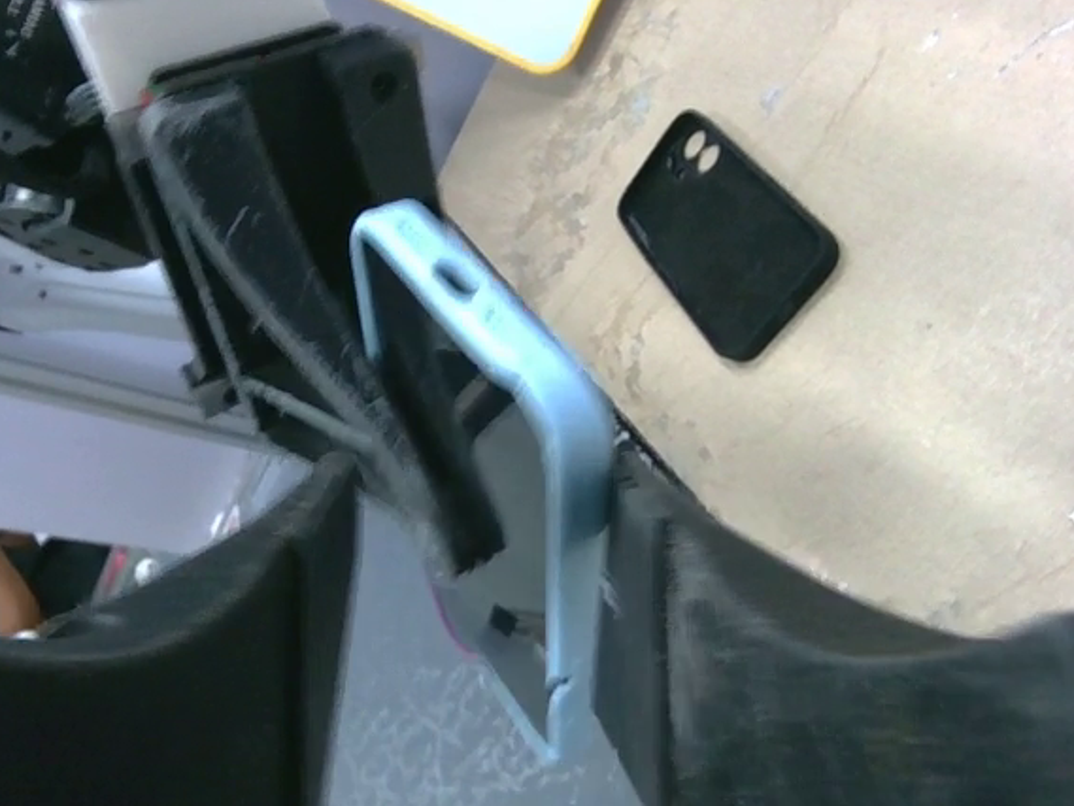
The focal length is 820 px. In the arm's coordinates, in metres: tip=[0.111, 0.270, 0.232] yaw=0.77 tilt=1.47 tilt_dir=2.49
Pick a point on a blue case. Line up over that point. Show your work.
Blue case: pixel (480, 314)
Spot straight below the gripper: (1059, 618)
Error right in the picture: about 0.018 m (as if seen from straight overhead; perspective puts the point's pixel left of the landing spot)
Error up in the picture: about 0.019 m
Picture right, in the arm's axes = (cos(yaw), sin(yaw)) = (cos(0.77), sin(0.77)) = (0.718, 0.696)
Picture up, in the arm's axes = (-sin(yaw), cos(yaw)) = (-0.696, 0.718)
Move = error right * picture right + error up * picture up = 0.018 * (0.718, 0.696) + 0.019 * (-0.696, 0.718) = (0.000, 0.026) m
Target = tip + move = (0.111, 0.270) + (0.000, 0.026) = (0.111, 0.296) m
Length of the move = sqrt(0.000^2 + 0.026^2) = 0.026 m
Lined up already (within 0.02 m)? 0.026 >= 0.02, so no
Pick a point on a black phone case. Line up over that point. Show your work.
Black phone case: pixel (740, 253)
Spot straight below the gripper: (1059, 618)
Error right in the picture: about -0.085 m
Error up in the picture: about 0.192 m
Picture right, in the arm's axes = (cos(yaw), sin(yaw)) = (cos(0.77), sin(0.77)) = (0.718, 0.696)
Picture up, in the arm's axes = (-sin(yaw), cos(yaw)) = (-0.696, 0.718)
Move = error right * picture right + error up * picture up = -0.085 * (0.718, 0.696) + 0.192 * (-0.696, 0.718) = (-0.195, 0.079) m
Target = tip + move = (0.111, 0.270) + (-0.195, 0.079) = (-0.084, 0.349) m
Length of the move = sqrt((-0.195)^2 + 0.079^2) = 0.210 m
Lined up already (within 0.02 m)? 0.210 >= 0.02, so no
